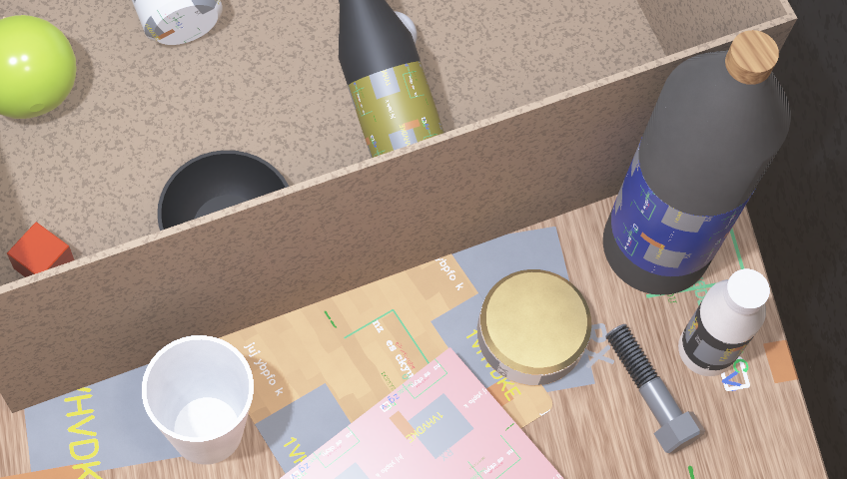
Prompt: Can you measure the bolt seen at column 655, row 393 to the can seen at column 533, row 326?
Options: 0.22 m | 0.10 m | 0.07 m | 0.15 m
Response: 0.10 m

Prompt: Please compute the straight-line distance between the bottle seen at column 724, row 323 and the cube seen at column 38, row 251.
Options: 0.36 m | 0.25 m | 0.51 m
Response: 0.51 m

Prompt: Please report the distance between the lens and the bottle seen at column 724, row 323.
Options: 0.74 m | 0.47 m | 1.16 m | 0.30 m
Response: 1.16 m

